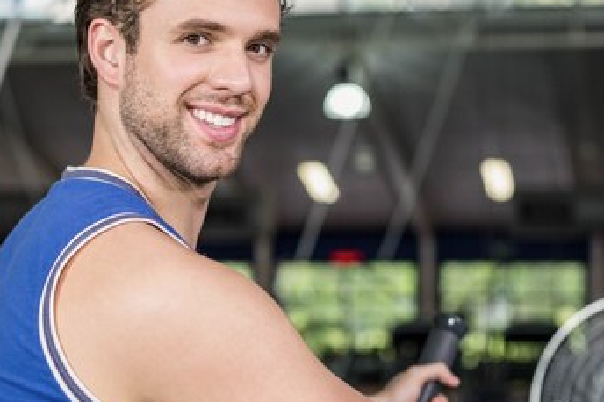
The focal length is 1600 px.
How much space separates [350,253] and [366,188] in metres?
1.02

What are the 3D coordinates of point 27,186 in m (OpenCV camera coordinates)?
(-3.27, -0.17, 19.03)

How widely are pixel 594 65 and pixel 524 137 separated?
1.76 metres

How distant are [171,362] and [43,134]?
18065 millimetres

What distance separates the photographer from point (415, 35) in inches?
630

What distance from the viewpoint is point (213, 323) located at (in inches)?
44.9

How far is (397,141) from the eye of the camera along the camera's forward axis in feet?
60.3

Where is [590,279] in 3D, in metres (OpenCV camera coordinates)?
(3.42, 0.94, 19.00)

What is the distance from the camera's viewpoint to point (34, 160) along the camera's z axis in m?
19.2

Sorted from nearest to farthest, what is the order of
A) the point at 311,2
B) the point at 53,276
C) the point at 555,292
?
the point at 53,276 < the point at 311,2 < the point at 555,292

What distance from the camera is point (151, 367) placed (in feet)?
3.80

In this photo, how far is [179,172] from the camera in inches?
54.0

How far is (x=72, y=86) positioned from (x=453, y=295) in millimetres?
5596

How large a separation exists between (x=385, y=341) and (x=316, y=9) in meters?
5.78

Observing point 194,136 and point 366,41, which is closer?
point 194,136

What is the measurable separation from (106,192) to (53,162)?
59.9 feet

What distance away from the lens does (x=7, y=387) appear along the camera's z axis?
123cm

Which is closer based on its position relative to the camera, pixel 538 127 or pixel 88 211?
pixel 88 211

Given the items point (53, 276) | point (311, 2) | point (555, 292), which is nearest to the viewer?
point (53, 276)

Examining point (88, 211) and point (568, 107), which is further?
point (568, 107)

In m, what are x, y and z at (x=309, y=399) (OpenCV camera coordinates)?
(0.01, 0.14, 1.15)

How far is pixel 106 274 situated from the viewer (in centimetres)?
118

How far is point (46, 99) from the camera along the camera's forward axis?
1850 centimetres
